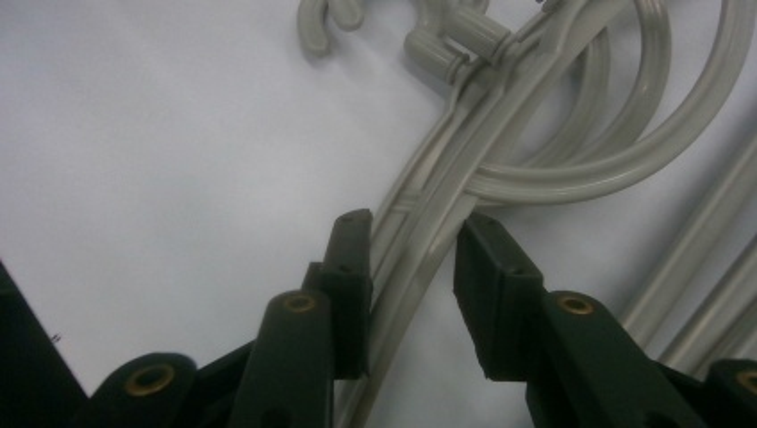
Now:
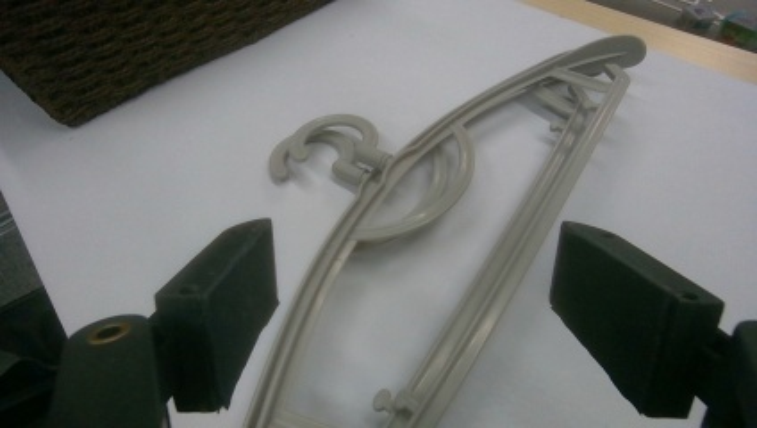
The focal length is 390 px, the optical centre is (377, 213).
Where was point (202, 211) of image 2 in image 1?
[198, 110]
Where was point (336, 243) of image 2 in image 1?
[418, 188]
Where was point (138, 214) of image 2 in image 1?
[99, 111]
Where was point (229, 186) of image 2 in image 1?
[235, 65]
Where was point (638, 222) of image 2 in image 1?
out of view
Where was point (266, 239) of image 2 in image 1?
on the gripper
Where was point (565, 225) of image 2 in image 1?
on the gripper
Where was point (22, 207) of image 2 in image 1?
out of view
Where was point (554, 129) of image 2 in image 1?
out of view
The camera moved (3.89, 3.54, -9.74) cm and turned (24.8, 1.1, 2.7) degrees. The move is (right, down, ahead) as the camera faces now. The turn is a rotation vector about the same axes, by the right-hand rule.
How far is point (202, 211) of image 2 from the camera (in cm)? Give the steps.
Same point in image 1: (198, 110)
Lens distortion: small
With the camera's turn undone = (198, 110) rotated by (-24.8, -1.1, -2.7) degrees = (191, 290)
Shift in y = 290 - 211 = 79 px
Pixels from centre = 290 - 213 = 77 px
Depth = (focal length * move down - pixels from centre * move ahead) / shift = (390 * 3.54 - 77 * (-9.74)) / 79 = (1380.6 - (-749.98)) / 79 = 2130.58 / 79 = 27.0 cm
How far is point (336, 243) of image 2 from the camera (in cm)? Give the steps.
Same point in image 1: (418, 188)
Lens distortion: small
With the camera's turn undone = (418, 188) rotated by (-24.8, -1.1, -2.7) degrees = (416, 362)
Shift in y = 362 - 243 = 119 px
Pixels from centre = 362 - 213 = 149 px
Depth = (focal length * move down - pixels from centre * move ahead) / shift = (390 * 3.54 - 149 * (-9.74)) / 119 = (1380.6 - (-1451.26)) / 119 = 2831.86 / 119 = 23.8 cm
